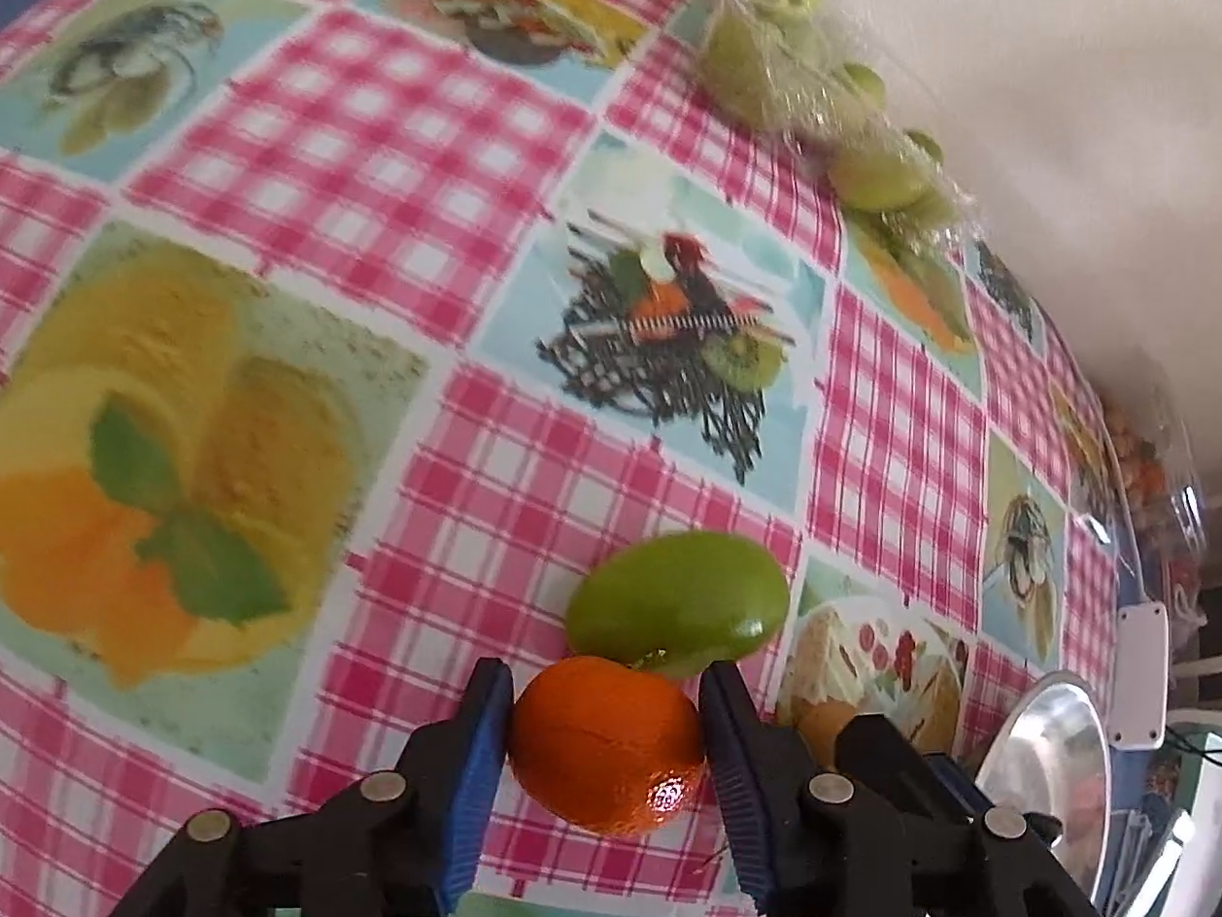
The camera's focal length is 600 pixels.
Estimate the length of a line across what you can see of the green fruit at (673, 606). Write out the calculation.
True size ≈ 5.6 cm
Opposite edges: (569, 646), (778, 567)
Size in pixels = √((778 − 569)² + (646 − 567)²) = 223 px
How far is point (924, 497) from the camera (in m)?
0.23
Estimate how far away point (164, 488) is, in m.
0.11
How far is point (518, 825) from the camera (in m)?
0.14
